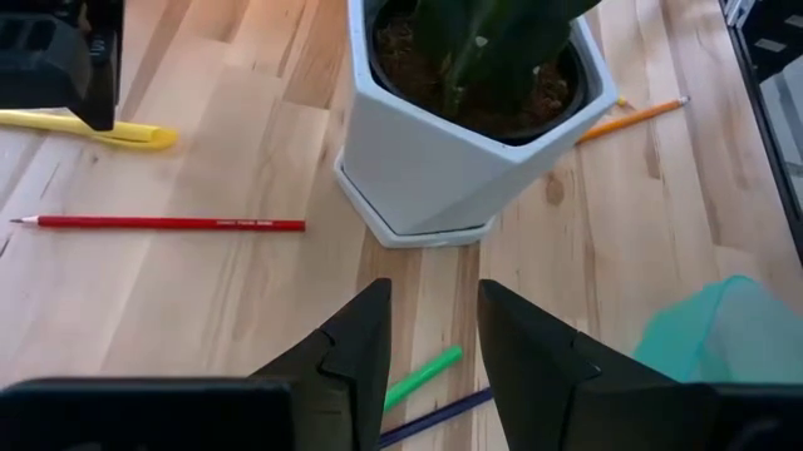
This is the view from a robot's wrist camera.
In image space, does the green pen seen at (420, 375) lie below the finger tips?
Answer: Yes.
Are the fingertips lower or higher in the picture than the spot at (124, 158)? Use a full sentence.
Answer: In the picture, the fingertips appear lower than the spot at (124, 158).
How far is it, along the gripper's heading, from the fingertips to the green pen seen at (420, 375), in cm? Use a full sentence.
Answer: Looking down the gripper's axis, the fingertips are behind the green pen seen at (420, 375) by 11.4cm.
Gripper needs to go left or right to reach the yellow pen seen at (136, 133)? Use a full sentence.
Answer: With the gripper as reference, the yellow pen seen at (136, 133) sits to the left.
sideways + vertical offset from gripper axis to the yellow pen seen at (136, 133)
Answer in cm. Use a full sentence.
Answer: Aligning the claw with the yellow pen seen at (136, 133) in gripper coordinates takes 19.6cm left and 2.3cm up.
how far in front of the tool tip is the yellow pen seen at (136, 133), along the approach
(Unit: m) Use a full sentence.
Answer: The yellow pen seen at (136, 133) lies ahead of the gripper tips, along the gripper axis, by 0.186m.
